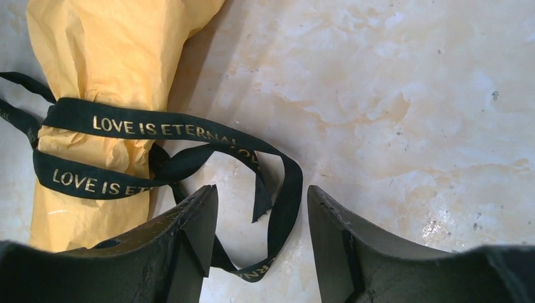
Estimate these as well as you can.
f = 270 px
<question>Is the claw hovering to the right of the paper located at x=106, y=43? Reply YES or NO.</question>
<answer>YES.</answer>
<question>which direction does the black ribbon located at x=77, y=179 have to move sideways to be centered in the pic?</question>
<answer>right</answer>
<question>vertically in the picture, does the paper located at x=106, y=43 go down or up to reach the black ribbon located at x=77, y=179?</question>
<answer>down</answer>
